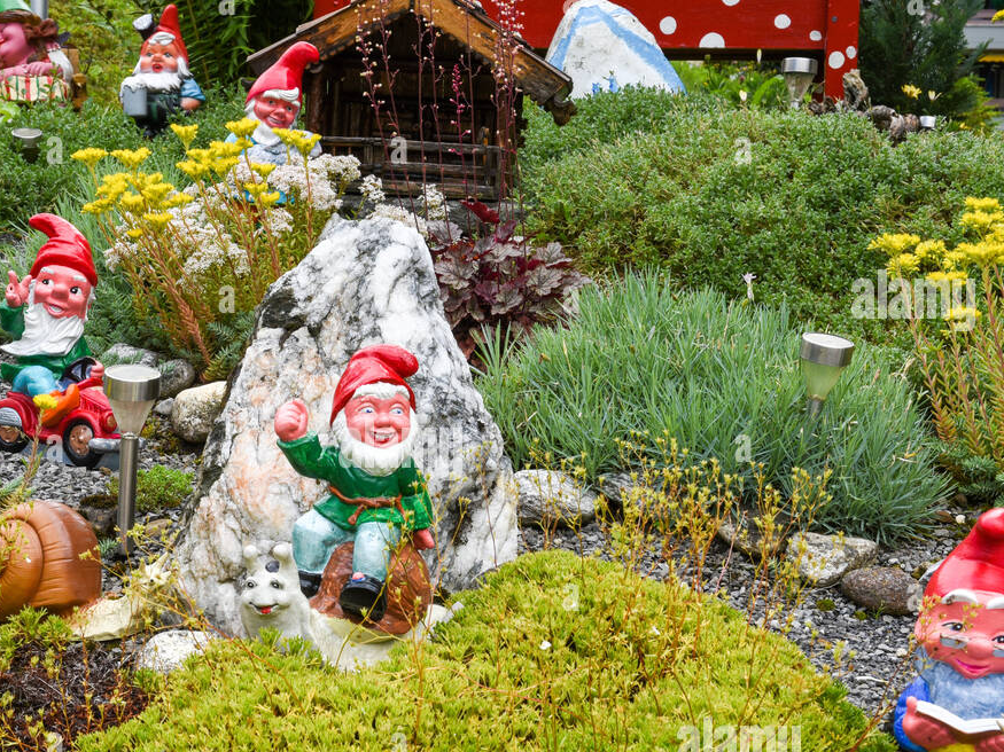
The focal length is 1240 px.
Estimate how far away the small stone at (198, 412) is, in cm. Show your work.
Edge pixels: (199, 385), (199, 443)
Real size ~ 26.4 cm
Apparent size = 443 - 385 = 58 px
Depth = focal length * real size / apparent size = 1240 * 26.4 / 58 = 564.4 cm
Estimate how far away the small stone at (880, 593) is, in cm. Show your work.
Edge pixels: (839, 581), (921, 596)
Real size ~ 30.0 cm
Apparent size = sqrt((921 - 839)**2 + (596 - 581)**2) = 83 px
Depth = focal length * real size / apparent size = 1240 * 30.0 / 83 = 448.2 cm
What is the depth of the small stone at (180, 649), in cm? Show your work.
Edge pixels: (137, 667), (215, 637)
Real size ~ 26.1 cm
Apparent size = sqrt((215 - 137)**2 + (667 - 637)**2) = 84 px
Depth = focal length * real size / apparent size = 1240 * 26.1 / 84 = 385.3 cm
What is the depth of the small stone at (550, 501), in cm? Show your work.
Edge pixels: (517, 498), (596, 498)
Real size ~ 31.3 cm
Apparent size = 596 - 517 = 79 px
Depth = focal length * real size / apparent size = 1240 * 31.3 / 79 = 491.3 cm
